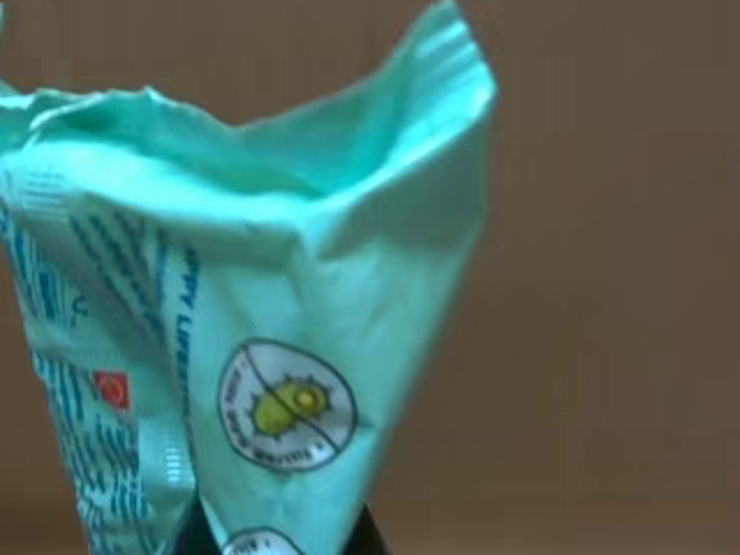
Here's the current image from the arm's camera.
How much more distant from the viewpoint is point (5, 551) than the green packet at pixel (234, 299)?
43.3 centimeters

